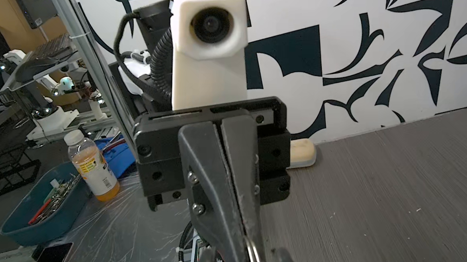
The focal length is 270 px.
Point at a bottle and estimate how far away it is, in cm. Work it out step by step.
Location: (84, 152)
Endpoints: (70, 132), (112, 198)
Span in the image = √((112 - 70)² + (198 - 132)²) = 78 px
Real span ≈ 20.1 cm
Distance = focal length × real span / span in the image = 270 × 20.1 / 78 = 69.6 cm
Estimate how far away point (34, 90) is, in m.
1.095
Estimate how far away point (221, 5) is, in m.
0.119
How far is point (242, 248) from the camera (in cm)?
10.6
